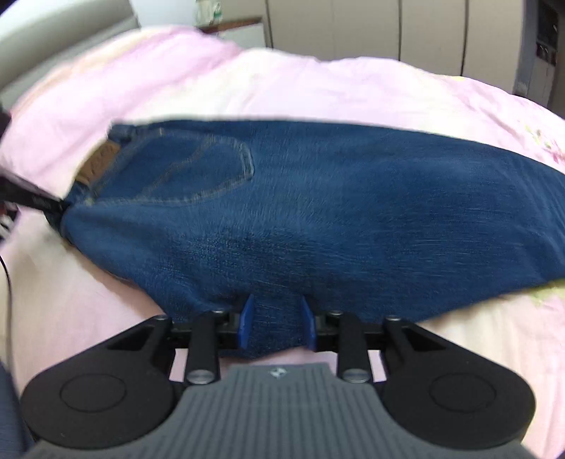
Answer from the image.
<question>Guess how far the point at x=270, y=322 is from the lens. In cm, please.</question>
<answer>14 centimetres.</answer>
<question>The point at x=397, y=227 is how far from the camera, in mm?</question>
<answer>189 millimetres.</answer>
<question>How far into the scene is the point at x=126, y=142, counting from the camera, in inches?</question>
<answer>12 inches.</answer>
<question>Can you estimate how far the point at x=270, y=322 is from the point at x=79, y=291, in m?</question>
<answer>0.18 metres.</answer>
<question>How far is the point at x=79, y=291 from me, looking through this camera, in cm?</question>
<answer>18 centimetres.</answer>
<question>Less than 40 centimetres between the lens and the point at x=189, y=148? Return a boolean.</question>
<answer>True</answer>
